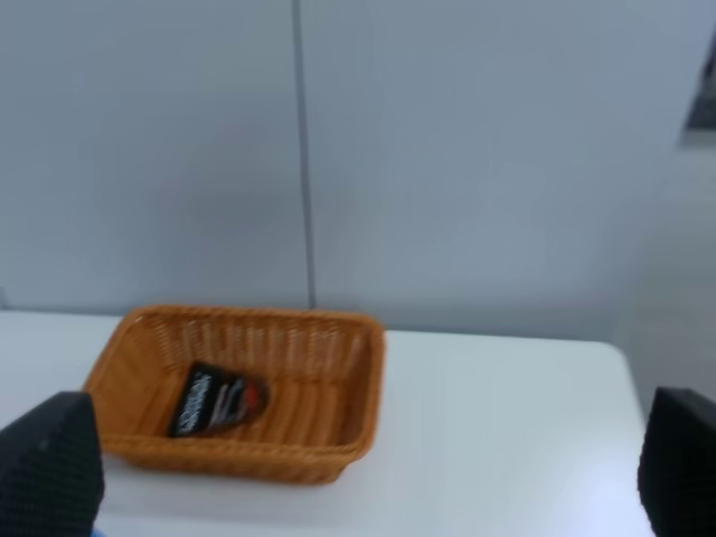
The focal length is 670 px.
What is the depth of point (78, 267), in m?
0.86
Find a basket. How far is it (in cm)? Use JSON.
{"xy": [319, 358], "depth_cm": 76.8}
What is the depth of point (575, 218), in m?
0.77
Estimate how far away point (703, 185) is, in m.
0.89
